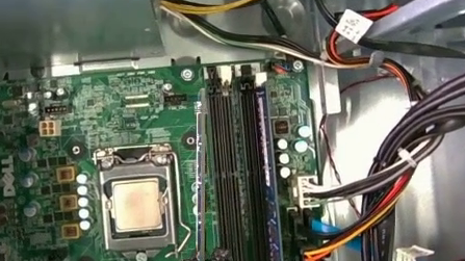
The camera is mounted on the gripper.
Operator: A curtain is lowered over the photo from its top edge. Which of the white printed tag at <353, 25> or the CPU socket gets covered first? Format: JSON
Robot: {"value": "the white printed tag"}
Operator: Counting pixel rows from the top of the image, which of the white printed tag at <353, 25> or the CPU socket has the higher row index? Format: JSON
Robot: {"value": "the CPU socket"}
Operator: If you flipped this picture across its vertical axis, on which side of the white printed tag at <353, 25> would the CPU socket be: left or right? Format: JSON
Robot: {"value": "right"}
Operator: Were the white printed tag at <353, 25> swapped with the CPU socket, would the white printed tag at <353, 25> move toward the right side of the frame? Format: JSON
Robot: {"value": "no"}
